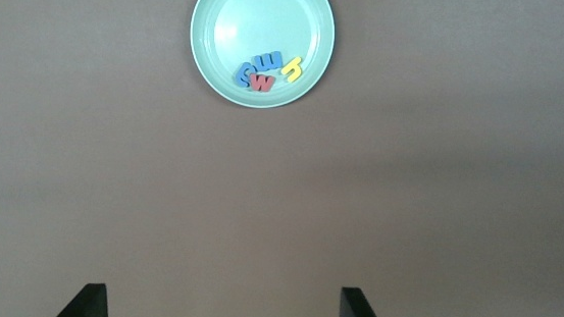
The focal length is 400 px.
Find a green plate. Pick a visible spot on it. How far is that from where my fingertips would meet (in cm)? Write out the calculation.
Where the fingertips would meet: at (225, 306), depth ≈ 16.4 cm
Green plate: at (261, 7), depth ≈ 55.7 cm
Ahead = object depth − fingertip depth = 55.7 − 16.4 = 39.3 cm
Right of the fingertips ≈ 2.7 cm
Down from the fingertips ≈ -27.4 cm
Straight-line distance = √(ahead² + right² + down²) = √(39.3² + 2.7² + (-27.4)²) = 48.0 cm
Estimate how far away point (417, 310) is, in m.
0.666
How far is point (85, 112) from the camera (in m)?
0.607
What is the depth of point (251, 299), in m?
0.673
